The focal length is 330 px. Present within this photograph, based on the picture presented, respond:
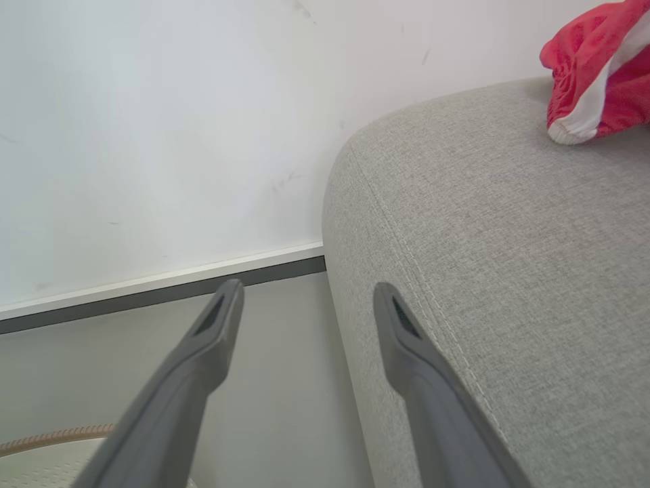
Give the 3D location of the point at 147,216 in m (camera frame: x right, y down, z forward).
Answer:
(-0.295, -0.046, 0.537)

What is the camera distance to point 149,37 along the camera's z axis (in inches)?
15.70

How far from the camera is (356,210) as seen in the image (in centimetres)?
27.7

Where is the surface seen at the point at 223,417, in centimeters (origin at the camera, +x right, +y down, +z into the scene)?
(-15.0, 25.3, 45.5)

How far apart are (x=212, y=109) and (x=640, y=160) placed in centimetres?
45.1

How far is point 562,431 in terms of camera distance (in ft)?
0.364

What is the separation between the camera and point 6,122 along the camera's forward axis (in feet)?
1.379

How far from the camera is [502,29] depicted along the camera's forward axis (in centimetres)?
45.5

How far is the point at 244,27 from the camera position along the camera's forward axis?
1.346ft

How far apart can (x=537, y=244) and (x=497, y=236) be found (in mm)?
19

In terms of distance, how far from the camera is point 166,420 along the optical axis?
6.0 centimetres

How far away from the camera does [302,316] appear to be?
0.589 meters

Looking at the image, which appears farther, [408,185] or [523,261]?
[408,185]

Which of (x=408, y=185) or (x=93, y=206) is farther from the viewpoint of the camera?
(x=93, y=206)

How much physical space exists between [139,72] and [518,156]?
44.1 centimetres

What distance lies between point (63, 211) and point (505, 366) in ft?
2.059

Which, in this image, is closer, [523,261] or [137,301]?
[523,261]

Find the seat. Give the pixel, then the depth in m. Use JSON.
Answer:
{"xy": [556, 271], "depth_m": 0.152}
